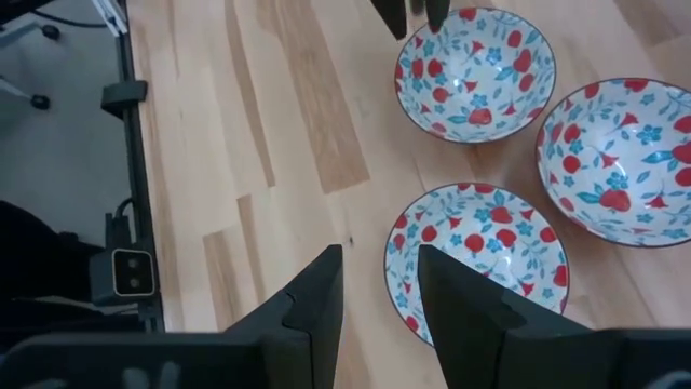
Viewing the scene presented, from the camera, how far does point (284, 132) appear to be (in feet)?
1.176

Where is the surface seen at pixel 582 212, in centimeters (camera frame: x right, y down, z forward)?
(18.0, 1.1, 26.8)

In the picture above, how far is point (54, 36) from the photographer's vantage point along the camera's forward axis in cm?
170.0

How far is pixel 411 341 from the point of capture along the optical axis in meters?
0.286

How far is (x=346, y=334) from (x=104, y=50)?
1.938m

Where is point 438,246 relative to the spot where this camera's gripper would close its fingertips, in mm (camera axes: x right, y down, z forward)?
(64, 21, 178)

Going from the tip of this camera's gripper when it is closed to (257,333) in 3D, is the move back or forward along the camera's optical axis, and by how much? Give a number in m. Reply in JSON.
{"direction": "back", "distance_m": 0.052}

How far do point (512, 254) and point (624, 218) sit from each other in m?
0.085

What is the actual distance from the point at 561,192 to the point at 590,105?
0.069 m

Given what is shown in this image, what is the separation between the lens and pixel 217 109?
383 millimetres

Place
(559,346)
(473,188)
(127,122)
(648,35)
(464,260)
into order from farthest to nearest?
1. (127,122)
2. (648,35)
3. (464,260)
4. (473,188)
5. (559,346)

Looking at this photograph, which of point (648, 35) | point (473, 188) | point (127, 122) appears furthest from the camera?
point (127, 122)

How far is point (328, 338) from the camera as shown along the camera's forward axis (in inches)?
2.97

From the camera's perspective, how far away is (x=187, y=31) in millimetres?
420

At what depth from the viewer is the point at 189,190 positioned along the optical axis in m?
0.365

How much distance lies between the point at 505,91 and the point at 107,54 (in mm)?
1917

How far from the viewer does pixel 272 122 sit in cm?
36.4

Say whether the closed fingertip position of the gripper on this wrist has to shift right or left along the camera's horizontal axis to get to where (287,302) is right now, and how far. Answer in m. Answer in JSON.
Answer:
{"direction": "left", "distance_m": 0.022}

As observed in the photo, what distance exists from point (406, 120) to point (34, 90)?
2086 mm

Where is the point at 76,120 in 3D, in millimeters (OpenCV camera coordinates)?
(-1221, -349, 1560)

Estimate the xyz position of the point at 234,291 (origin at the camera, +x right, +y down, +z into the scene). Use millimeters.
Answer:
(-106, 87, 328)

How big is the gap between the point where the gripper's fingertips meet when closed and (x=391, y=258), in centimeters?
15.1

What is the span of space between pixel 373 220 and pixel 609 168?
19.6 centimetres

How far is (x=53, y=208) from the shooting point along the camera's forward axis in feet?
4.828

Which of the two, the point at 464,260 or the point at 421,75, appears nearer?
the point at 464,260

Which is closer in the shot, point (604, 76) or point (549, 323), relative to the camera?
point (549, 323)

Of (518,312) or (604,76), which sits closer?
(518,312)
